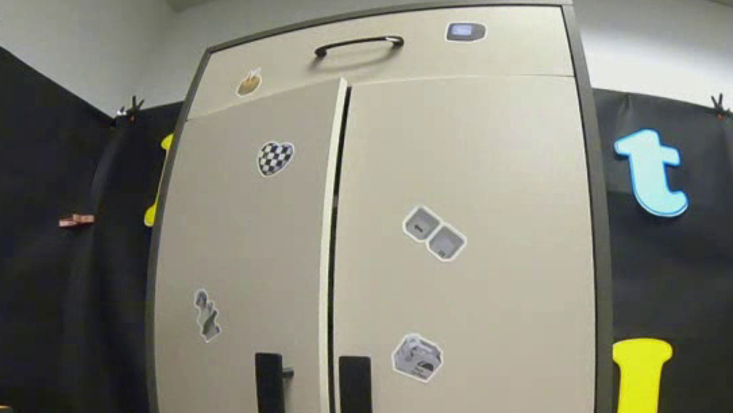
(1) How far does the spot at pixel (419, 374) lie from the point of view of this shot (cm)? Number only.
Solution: 36.2
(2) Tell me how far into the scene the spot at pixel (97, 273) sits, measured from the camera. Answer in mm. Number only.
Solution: 1054
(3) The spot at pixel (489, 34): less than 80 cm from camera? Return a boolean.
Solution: True
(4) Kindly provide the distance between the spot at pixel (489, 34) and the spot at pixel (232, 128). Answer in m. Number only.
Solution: 0.343
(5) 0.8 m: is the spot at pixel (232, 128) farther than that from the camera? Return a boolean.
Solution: False
